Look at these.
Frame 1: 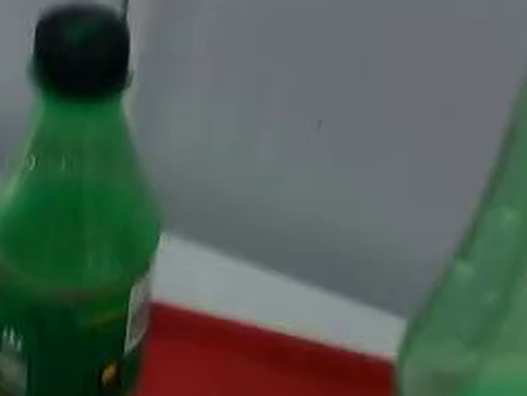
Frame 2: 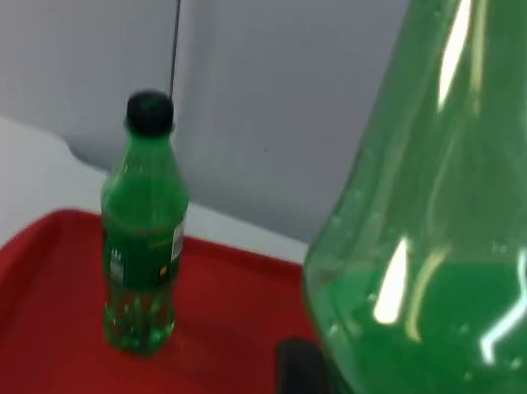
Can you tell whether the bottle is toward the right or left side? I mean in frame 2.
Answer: left
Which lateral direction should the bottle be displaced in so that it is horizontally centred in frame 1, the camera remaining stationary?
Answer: right
